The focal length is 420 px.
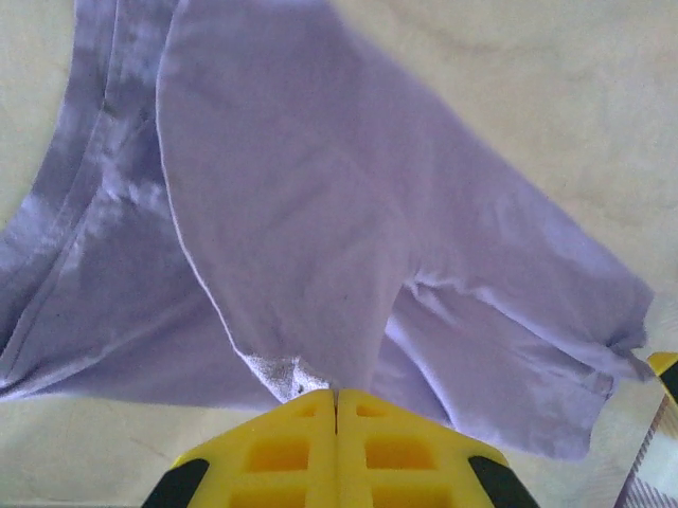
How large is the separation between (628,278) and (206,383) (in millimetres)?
497

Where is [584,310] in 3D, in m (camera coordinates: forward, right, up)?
(0.451, 0.275, -0.060)

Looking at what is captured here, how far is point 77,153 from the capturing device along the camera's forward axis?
0.643ft

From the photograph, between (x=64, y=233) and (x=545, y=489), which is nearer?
(x=64, y=233)

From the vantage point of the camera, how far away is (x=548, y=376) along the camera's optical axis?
439 millimetres

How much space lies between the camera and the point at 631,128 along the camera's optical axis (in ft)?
1.44

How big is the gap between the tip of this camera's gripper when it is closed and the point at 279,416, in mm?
20

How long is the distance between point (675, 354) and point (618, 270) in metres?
0.10

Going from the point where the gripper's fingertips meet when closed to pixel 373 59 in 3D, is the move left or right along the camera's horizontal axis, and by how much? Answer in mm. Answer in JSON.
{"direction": "right", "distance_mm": 25}

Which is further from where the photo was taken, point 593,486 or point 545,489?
point 593,486

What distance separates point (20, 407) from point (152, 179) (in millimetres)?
133

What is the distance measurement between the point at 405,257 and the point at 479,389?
0.557 feet

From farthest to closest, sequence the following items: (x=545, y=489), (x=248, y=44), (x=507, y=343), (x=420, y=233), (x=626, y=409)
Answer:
(x=626, y=409)
(x=545, y=489)
(x=507, y=343)
(x=420, y=233)
(x=248, y=44)

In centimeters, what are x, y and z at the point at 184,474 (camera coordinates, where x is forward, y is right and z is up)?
(5.9, -2.1, -3.2)

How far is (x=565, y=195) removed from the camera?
0.40 m

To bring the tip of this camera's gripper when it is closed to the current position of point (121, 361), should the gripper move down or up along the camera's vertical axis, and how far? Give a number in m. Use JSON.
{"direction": "down", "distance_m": 0.023}

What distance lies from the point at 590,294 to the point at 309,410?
1.545 ft

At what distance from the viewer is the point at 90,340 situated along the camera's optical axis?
0.704 ft

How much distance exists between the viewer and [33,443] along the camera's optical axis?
214 millimetres

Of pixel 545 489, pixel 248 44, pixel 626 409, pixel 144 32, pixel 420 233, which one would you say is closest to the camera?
pixel 144 32

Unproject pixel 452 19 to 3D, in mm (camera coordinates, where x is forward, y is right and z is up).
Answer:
(290, 84, 166)

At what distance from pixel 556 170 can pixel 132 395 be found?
39.3cm

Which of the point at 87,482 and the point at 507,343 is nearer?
the point at 87,482

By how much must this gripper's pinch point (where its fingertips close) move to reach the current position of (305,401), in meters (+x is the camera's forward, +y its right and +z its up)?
(-0.010, -0.006, 0.006)

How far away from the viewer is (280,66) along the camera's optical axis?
0.23 m

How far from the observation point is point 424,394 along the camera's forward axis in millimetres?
344

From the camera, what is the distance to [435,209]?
0.31 meters
